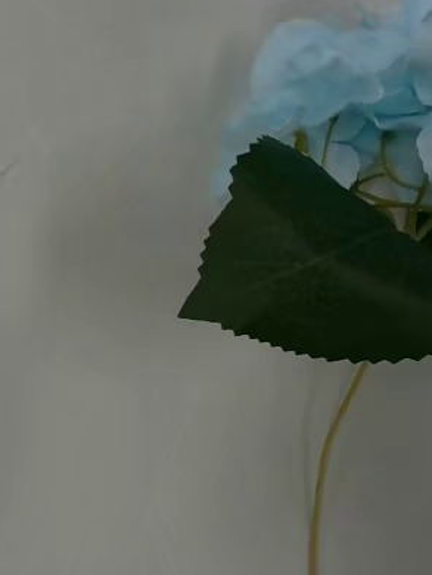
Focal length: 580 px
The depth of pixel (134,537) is 28.5 cm.
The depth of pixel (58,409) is 26.8 cm.
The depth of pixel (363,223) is 17.2 cm.
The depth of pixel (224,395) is 27.7 cm.
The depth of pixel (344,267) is 16.5 cm.
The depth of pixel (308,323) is 16.9 cm.
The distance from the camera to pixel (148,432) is 27.6 cm.
